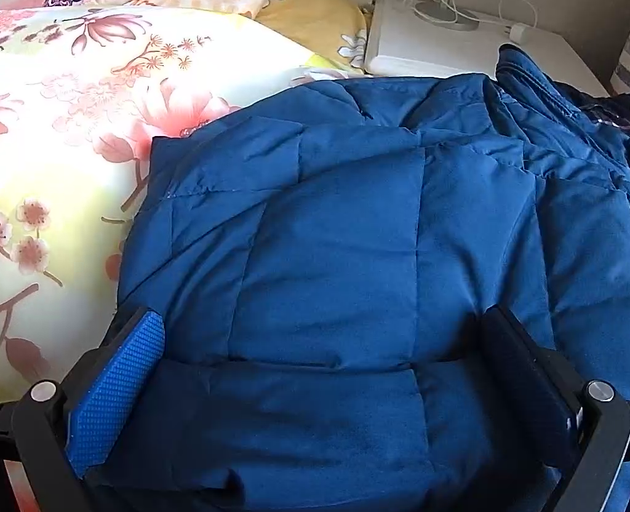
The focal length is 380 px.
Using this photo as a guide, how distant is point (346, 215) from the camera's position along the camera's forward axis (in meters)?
0.118

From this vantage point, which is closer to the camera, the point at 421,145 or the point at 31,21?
the point at 421,145

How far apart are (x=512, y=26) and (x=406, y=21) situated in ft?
0.814

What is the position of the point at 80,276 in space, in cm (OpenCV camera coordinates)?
(-10.4, 1.2, 14.7)

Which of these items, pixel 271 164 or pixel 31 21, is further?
pixel 31 21

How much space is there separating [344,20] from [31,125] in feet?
2.198

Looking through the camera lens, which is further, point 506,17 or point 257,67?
point 506,17

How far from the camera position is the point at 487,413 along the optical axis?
87mm

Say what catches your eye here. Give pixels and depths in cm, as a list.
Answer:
- white nightstand (443, 45): 59.9 cm
- large blue quilted jacket (381, 200): 12.1 cm

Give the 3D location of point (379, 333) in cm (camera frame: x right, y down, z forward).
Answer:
(1.8, 2.2, 10.4)

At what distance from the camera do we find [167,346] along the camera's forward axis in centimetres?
10.9

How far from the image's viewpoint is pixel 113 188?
0.170m

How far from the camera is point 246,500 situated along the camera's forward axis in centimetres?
7.0

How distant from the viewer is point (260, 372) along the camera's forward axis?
0.097 metres

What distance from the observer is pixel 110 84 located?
0.185 meters

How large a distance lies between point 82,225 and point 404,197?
14.4 cm

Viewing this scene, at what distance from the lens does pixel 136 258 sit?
0.120 meters

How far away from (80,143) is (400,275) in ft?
0.558
